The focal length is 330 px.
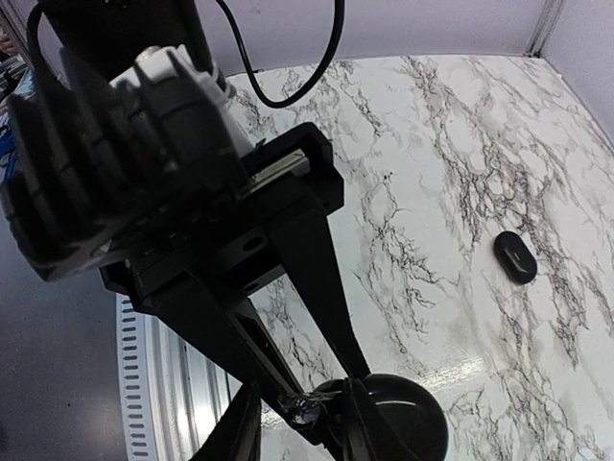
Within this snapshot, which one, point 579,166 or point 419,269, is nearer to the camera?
point 419,269

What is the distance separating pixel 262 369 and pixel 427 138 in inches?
16.08

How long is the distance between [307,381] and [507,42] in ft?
2.557

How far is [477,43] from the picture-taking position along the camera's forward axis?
22.28 inches

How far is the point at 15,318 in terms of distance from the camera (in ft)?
1.097

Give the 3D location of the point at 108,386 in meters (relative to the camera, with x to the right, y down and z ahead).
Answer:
(-0.212, 0.177, 0.299)

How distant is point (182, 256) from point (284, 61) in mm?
554

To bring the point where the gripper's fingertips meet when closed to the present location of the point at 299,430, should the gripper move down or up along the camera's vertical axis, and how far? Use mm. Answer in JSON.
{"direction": "down", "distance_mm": 19}

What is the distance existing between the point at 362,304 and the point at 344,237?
3.06 inches

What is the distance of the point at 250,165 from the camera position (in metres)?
0.116

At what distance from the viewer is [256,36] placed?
1.651ft

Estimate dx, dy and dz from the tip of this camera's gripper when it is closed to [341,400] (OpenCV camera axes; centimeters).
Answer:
(1.3, 0.5, 0.6)

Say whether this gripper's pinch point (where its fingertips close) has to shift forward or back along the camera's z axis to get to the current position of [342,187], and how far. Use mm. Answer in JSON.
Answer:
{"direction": "forward", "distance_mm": 42}

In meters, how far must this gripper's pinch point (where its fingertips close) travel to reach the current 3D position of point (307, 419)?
0.016

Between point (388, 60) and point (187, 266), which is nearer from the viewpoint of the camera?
point (187, 266)

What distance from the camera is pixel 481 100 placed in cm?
45.7

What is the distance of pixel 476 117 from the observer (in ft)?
1.442

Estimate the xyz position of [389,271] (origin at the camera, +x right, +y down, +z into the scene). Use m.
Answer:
(0.097, 0.046, 0.342)

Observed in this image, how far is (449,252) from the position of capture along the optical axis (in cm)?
34.7

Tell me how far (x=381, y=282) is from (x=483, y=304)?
0.390 feet

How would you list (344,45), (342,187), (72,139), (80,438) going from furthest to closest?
1. (344,45)
2. (80,438)
3. (342,187)
4. (72,139)

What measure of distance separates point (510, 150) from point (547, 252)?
0.162 m

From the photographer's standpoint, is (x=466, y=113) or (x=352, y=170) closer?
(x=352, y=170)

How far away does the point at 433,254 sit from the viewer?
347mm

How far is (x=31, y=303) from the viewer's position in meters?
0.345

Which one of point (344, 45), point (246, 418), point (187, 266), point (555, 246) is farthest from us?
point (344, 45)

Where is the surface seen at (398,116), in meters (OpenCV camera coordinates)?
(0.143, -0.160, 0.443)
